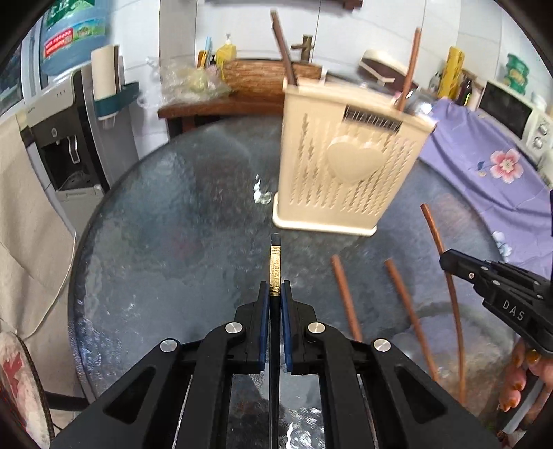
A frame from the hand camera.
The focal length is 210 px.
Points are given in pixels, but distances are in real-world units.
The straight-line distance between pixel column 290, row 69 and pixel column 320, row 263 is 20.5 cm.
The camera is separated from pixel column 242, row 161 by 34.6 cm.
Between pixel column 108, row 252 and pixel column 377, row 151, the one that comes first in depth is pixel column 377, row 151.
In this photo, of pixel column 290, row 69 and pixel column 342, row 235, the more distant one is pixel column 342, row 235.
The distance of pixel column 108, row 252 from pixel column 242, row 161 is about 25.5 cm.
The range from the camera to pixel column 320, row 263 is 22.5 cm.
